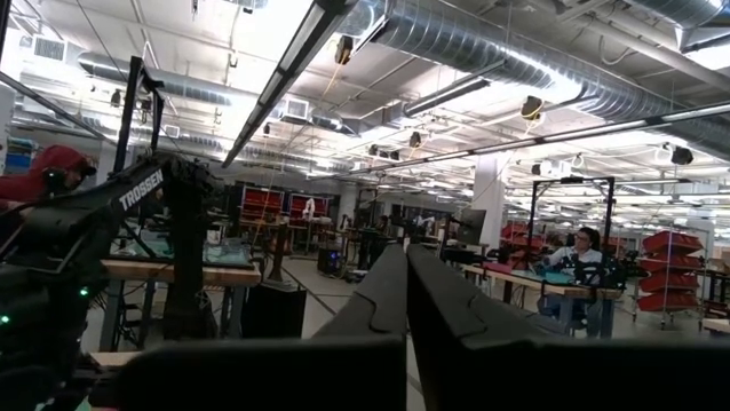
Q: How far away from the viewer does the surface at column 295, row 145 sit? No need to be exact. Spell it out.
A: Eighteen feet
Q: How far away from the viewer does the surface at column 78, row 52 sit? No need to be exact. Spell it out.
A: Fourteen feet
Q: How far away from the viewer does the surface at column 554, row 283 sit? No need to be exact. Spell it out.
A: Eleven feet
